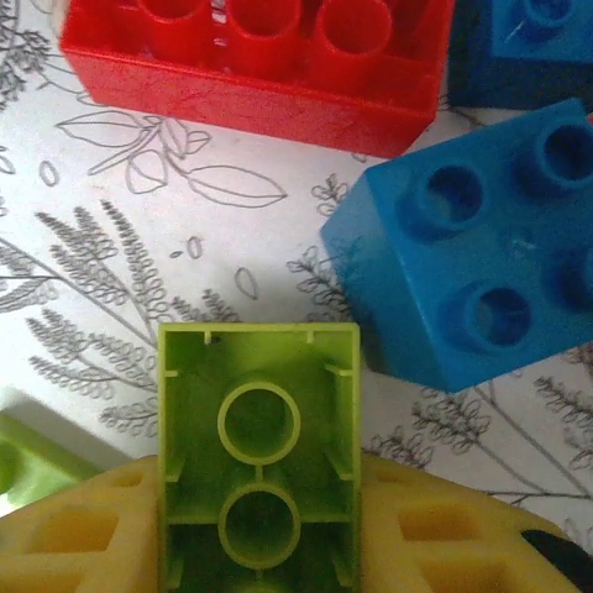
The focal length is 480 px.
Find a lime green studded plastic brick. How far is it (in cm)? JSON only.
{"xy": [260, 400], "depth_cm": 8.6}
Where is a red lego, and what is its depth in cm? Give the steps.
Position in the image: (341, 74)
Endpoints: (80, 79), (440, 79)
Size in pixels = 440 - 80 = 360 px
True size: about 6.4 cm
Depth = focal length * true size / size in pixels = 480 * 6.4 / 360 = 8.5 cm
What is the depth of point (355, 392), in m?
0.08
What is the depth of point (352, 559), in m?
0.07
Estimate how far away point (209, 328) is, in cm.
7.7
